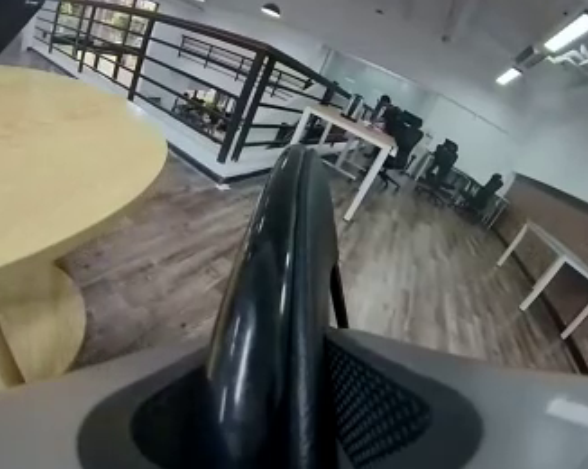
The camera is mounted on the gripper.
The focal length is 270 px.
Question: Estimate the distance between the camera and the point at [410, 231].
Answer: approx. 2.86m

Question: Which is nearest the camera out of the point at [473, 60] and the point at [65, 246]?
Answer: the point at [65, 246]

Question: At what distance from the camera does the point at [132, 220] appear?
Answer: approx. 1.18m

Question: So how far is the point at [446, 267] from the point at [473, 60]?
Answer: approx. 5.20m

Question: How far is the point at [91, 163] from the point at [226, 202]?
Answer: approx. 1.49m

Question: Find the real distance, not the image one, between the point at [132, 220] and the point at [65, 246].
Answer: approx. 1.20m

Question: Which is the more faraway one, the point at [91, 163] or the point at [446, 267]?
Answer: the point at [446, 267]

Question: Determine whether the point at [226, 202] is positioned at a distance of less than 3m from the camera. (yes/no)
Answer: yes

